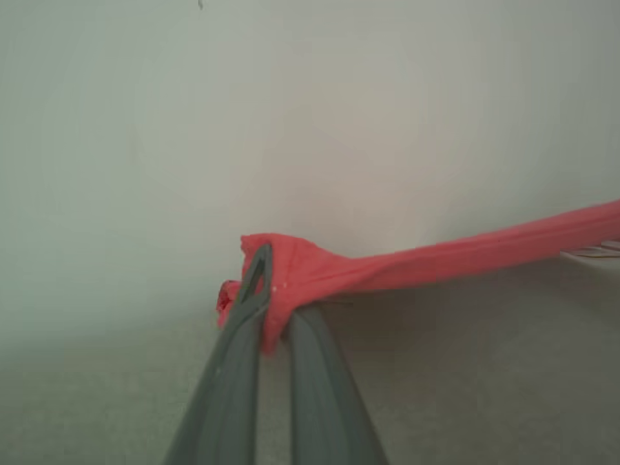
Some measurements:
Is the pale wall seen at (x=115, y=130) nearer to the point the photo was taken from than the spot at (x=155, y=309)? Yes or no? yes
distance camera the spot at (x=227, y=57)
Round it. around 30 cm
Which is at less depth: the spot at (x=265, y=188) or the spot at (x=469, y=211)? the spot at (x=265, y=188)
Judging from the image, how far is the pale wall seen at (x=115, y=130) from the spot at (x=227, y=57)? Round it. around 13 cm
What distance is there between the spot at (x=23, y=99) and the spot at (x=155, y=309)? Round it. around 26 cm
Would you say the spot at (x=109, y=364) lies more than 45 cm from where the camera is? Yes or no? no
